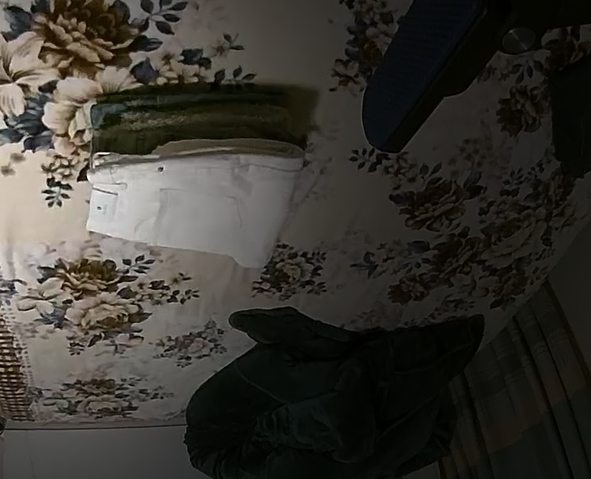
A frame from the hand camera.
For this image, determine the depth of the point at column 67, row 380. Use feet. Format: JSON {"result_ft": 4.6}
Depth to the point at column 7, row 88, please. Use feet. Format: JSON {"result_ft": 2.2}
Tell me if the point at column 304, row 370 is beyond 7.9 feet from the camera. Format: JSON {"result": false}
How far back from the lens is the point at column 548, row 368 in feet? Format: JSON {"result_ft": 5.3}
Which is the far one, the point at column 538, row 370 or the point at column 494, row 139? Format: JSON {"result": "point at column 538, row 370"}
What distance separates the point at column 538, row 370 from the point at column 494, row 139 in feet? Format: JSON {"result_ft": 3.4}
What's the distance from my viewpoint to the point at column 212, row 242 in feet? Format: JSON {"result_ft": 2.7}
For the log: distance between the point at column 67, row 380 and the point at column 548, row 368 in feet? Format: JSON {"result_ft": 5.4}
